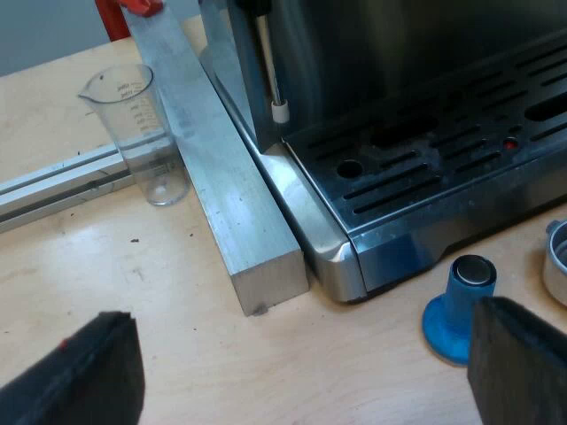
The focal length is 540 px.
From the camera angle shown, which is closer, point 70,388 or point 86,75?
point 70,388

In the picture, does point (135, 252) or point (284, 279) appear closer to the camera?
point (284, 279)

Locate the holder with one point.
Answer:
(556, 261)

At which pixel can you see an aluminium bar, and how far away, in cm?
(221, 186), 40.5 cm

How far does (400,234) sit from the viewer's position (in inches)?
13.86

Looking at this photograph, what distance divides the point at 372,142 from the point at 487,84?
0.111 metres

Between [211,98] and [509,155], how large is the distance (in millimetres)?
257

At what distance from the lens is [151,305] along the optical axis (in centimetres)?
40.5

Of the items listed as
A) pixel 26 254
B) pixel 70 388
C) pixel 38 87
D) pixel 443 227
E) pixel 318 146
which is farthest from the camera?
pixel 38 87

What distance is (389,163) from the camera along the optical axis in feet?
1.282

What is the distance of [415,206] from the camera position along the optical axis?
36.0cm

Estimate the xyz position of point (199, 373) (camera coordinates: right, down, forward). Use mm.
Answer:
(-61, 99, 362)

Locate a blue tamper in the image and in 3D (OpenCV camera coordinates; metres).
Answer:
[461,305], at (0.099, 0.046, 0.314)

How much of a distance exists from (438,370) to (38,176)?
1.211 feet

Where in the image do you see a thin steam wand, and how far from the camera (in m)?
(276, 88), 0.384 m

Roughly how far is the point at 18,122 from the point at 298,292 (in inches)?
15.47

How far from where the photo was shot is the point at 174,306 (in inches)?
15.79

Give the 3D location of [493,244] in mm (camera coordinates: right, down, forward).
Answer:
(149, 14, 397)

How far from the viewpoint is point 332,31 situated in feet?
1.240

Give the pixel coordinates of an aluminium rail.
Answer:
[53, 181]

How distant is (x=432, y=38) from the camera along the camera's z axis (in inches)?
16.33

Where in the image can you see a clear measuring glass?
[142, 133]

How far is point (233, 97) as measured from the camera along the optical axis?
455mm
